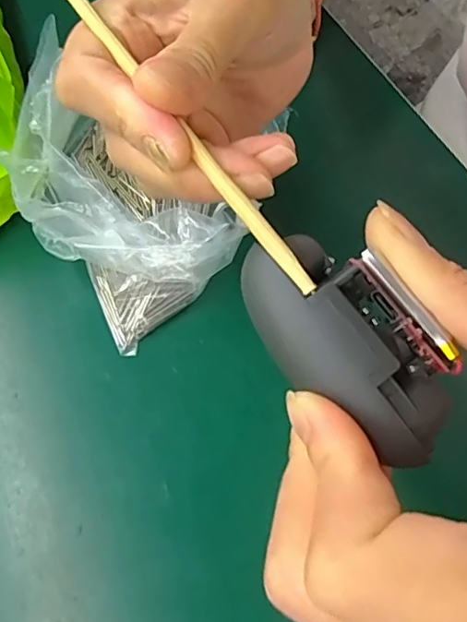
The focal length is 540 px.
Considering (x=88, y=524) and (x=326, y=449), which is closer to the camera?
(x=326, y=449)

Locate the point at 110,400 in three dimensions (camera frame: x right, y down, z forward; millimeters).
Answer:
(-50, 33, 227)

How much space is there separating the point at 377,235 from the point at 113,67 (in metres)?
0.091

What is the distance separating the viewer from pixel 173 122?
0.473 ft

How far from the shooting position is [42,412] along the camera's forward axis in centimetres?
22.3

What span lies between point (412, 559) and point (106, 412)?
0.144 m

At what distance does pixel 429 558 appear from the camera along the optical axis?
107 mm

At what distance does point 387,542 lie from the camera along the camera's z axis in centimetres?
10.9

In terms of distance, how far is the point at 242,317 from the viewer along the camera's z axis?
23.6 centimetres

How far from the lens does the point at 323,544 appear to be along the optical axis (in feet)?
0.368

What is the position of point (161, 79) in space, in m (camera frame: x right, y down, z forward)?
(-0.019, -0.062, 0.134)

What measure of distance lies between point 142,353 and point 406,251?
12.5 cm

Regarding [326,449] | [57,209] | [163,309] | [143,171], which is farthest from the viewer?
[163,309]

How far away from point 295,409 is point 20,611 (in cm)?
12.8

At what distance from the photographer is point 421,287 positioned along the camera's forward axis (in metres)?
0.142

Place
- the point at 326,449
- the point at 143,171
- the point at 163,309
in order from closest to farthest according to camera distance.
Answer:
the point at 326,449 < the point at 143,171 < the point at 163,309

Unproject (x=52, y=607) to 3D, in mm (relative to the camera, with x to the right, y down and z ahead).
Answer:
(-61, 94, 201)

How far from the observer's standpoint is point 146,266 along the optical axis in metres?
0.214

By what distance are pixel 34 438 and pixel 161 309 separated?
0.223 ft

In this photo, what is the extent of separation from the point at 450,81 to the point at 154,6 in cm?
28.3

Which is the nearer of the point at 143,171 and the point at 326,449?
the point at 326,449

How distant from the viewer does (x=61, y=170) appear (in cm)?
20.9
